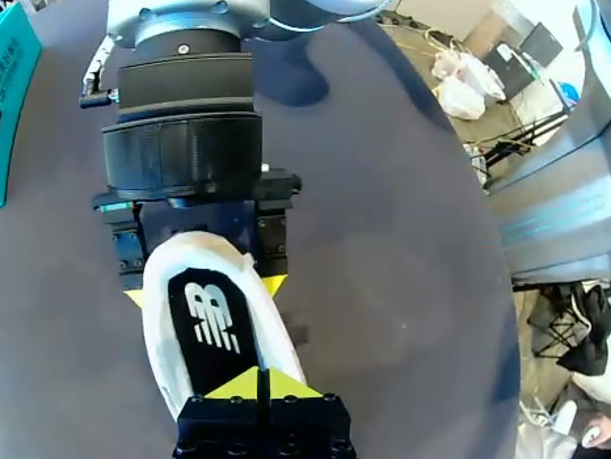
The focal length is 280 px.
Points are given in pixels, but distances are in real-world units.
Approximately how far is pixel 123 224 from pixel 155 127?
0.310ft

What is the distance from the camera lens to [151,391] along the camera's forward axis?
0.189 m

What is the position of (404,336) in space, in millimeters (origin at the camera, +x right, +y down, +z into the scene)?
(108, 109, 265)

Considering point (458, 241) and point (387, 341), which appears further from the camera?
point (458, 241)

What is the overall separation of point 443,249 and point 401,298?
88 millimetres

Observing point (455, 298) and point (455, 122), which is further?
point (455, 122)

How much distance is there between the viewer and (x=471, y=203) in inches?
13.60

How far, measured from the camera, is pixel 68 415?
0.496 ft

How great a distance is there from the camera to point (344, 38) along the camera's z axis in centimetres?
38.4

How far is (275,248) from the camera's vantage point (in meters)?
0.189

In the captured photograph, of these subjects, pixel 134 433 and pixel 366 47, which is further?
pixel 366 47

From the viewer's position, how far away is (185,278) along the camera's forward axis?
18.9 centimetres

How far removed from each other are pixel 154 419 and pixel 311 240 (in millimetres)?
230

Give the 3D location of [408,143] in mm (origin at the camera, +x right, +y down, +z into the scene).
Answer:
(138, -115, 340)

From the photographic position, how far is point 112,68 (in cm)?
26.9

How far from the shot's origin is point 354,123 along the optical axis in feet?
1.063

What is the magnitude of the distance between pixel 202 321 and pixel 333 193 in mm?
180

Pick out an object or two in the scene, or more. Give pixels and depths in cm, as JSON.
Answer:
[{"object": "insole", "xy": [210, 321], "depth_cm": 18.7}]
